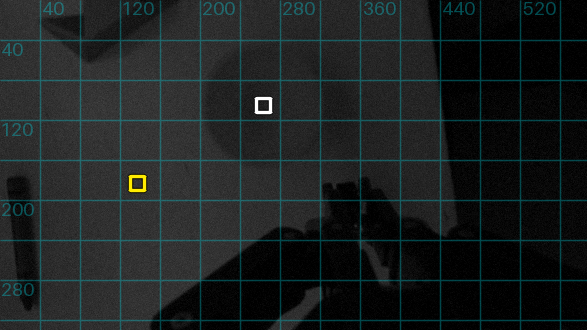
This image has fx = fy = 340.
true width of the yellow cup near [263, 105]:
2.3 inches
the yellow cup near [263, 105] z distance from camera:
7.4 inches
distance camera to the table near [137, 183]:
8.0 inches
